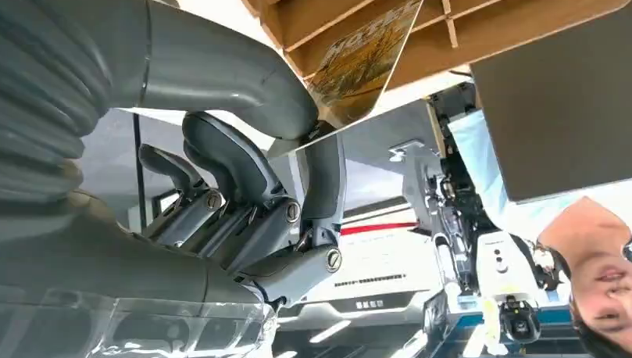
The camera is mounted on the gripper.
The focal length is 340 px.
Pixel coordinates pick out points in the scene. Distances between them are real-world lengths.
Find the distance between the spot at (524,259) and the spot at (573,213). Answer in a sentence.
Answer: The distance from the spot at (524,259) to the spot at (573,213) is 1.23 m.
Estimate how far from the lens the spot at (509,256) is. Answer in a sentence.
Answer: The camera sees the spot at (509,256) at a depth of 1.80 m.
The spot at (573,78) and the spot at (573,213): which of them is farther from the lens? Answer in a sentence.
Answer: For the spot at (573,78) versus the spot at (573,213), the deeper object is the spot at (573,213).
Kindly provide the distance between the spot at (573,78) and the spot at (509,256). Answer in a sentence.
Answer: The actual distance between the spot at (573,78) and the spot at (509,256) is close to 1.82 m.
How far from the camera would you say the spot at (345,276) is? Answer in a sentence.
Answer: Looking through the camera, the spot at (345,276) is about 8.31 m away.
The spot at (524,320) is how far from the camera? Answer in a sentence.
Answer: The photo places the spot at (524,320) at a depth of 1.86 m.
